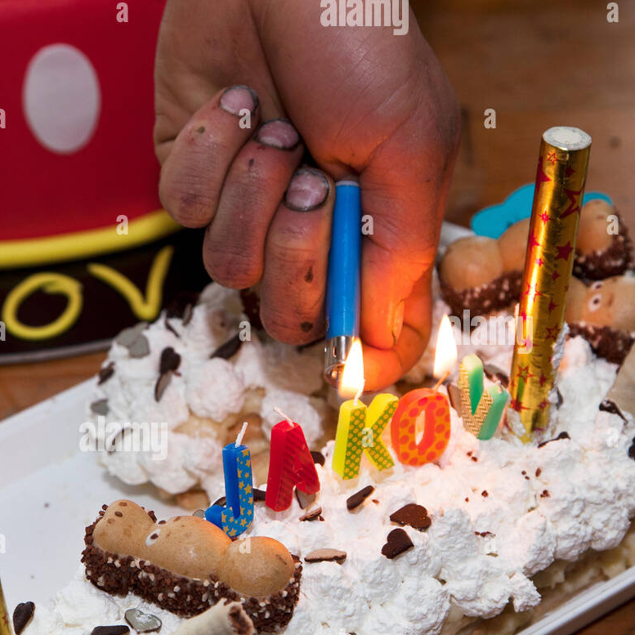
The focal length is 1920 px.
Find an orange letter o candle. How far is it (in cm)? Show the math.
Pixel: (431, 427)
Endpoints: (410, 465), (431, 390)
Size in pixels = sqrt((431 - 410)^2 + (465 - 390)^2) = 78 px
True size: about 2.7 cm
Distance = focal length * true size / size in pixels = 1920 * 2.7 / 78 = 66.5 cm
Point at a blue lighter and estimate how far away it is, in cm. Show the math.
Pixel: (342, 278)
Endpoints: (334, 384), (349, 178)
Size in pixels = sqrt((349 - 334)^2 + (384 - 178)^2) = 207 px
True size: about 7.2 cm
Distance = focal length * true size / size in pixels = 1920 * 7.2 / 207 = 66.8 cm
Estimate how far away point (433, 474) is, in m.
0.664
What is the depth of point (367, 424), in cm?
65.2
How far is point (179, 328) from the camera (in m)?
0.749
